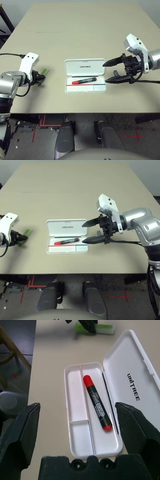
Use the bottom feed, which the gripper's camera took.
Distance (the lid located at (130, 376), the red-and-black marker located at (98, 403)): 7.2 centimetres
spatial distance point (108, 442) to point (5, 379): 135.2 centimetres
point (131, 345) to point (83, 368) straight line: 11.3 centimetres
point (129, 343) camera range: 24.0 centimetres
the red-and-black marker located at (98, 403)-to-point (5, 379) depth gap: 102.2 centimetres
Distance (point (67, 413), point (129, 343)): 17.0 centimetres
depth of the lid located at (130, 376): 23.3 centimetres
